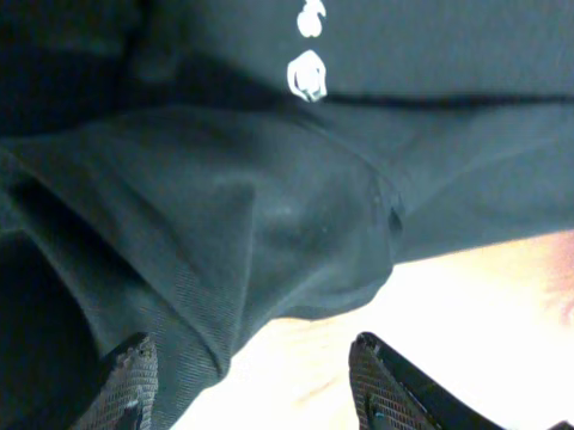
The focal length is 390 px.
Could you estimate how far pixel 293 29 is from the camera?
18.2 centimetres

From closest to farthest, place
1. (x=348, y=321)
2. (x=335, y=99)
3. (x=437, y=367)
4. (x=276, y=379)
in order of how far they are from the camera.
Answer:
(x=335, y=99) < (x=276, y=379) < (x=348, y=321) < (x=437, y=367)

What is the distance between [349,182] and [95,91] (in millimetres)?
128

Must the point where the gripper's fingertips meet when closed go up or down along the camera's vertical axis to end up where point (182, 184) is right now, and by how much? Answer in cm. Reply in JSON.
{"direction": "up", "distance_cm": 4.5}

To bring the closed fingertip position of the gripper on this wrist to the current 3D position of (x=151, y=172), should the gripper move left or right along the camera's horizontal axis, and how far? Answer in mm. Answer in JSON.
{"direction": "left", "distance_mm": 41}

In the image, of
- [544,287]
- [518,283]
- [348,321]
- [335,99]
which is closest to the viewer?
[335,99]

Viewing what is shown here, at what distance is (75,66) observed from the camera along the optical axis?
0.136 m

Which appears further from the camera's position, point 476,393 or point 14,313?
point 476,393

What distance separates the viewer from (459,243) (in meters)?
0.304

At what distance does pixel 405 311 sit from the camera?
0.290 m

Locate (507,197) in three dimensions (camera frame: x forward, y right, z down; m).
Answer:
(0.329, 0.178, -0.014)

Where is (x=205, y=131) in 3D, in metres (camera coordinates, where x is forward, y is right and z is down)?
(0.155, -0.033, -0.034)

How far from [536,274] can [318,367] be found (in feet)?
0.868

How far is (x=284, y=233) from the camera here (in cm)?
18.5

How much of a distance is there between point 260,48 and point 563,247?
390mm

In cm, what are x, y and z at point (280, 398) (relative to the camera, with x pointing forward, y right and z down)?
(24.1, -0.5, 11.4)

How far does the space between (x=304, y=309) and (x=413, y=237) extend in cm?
9.7

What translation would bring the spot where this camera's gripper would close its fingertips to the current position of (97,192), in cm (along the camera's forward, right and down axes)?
(3.3, -5.6, -4.2)

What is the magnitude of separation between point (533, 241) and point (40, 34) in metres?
0.405

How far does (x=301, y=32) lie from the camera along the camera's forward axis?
0.185 meters

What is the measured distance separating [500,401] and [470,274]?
0.199 metres

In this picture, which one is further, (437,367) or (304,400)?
(437,367)

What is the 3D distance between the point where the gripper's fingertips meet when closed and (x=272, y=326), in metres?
0.130

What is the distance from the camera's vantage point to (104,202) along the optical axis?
0.420 feet

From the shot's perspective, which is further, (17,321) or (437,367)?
(437,367)

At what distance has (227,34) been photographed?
0.539 ft

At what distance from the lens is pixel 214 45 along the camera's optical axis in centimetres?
16.3
